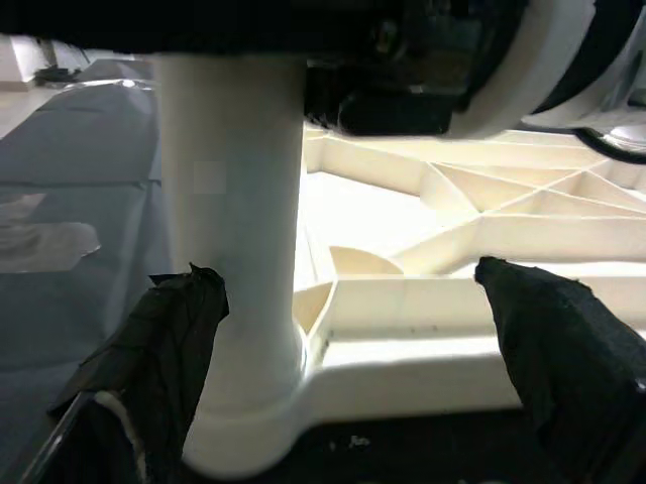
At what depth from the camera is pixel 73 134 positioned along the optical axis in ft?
1.317

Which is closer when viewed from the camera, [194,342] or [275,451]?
[194,342]

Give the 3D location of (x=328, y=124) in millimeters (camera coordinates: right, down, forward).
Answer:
(0, -27, 93)

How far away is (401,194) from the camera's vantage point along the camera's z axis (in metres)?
0.367

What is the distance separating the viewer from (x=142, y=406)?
6.2 cm

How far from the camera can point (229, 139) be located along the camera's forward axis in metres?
0.095

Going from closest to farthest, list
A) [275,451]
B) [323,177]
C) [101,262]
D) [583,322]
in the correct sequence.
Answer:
[583,322]
[275,451]
[101,262]
[323,177]

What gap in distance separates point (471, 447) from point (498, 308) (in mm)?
97

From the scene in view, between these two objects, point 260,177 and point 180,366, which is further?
point 260,177

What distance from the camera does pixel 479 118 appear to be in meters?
0.090

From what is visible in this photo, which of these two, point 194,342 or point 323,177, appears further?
point 323,177

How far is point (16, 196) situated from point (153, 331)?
293 mm

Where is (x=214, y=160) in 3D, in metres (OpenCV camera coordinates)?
(-0.027, -0.019, 0.098)

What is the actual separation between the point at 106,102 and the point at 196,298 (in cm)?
52.3

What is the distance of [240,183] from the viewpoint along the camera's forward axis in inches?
3.97

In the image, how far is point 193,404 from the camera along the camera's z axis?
0.082m

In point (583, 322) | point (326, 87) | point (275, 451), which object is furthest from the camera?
point (275, 451)

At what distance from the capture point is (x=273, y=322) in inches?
4.93

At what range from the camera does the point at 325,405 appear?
0.162 meters

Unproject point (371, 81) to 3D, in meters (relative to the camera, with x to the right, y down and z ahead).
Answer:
(0.008, -0.031, 0.078)

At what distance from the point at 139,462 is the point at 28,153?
38.4cm

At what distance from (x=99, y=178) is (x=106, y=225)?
7.7 cm
